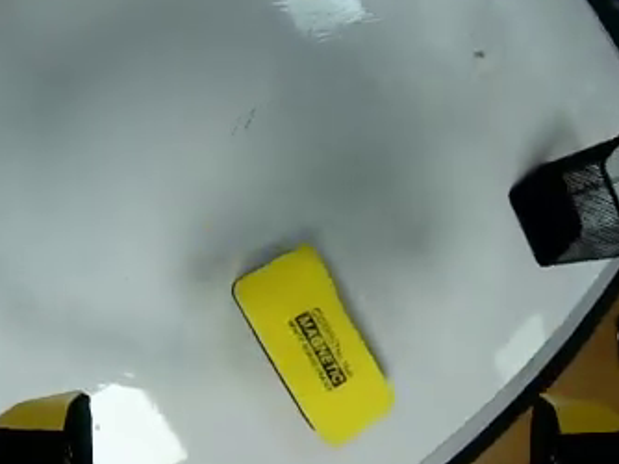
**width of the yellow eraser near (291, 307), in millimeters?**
~47 mm

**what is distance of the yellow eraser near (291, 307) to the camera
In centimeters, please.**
~20.2 cm

